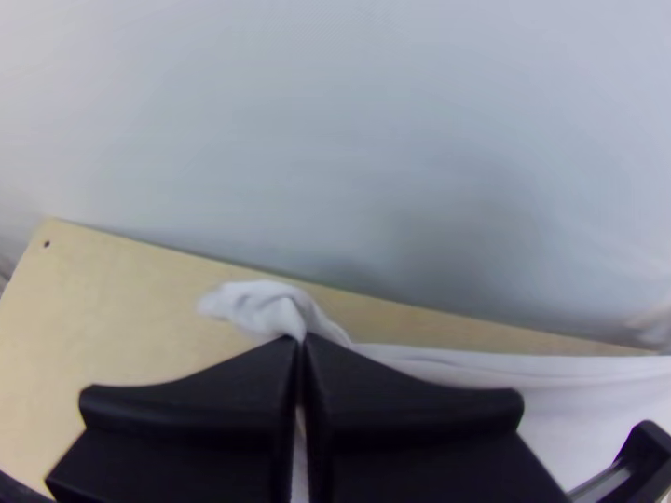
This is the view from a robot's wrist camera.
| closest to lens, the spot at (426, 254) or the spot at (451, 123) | The spot at (451, 123). |
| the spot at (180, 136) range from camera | 0.150 m. |
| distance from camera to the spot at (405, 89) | 0.126 m. |
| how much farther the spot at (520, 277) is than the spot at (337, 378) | 0.173 m. |
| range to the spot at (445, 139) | 0.145 m. |
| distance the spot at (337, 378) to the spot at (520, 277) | 0.231 m. |
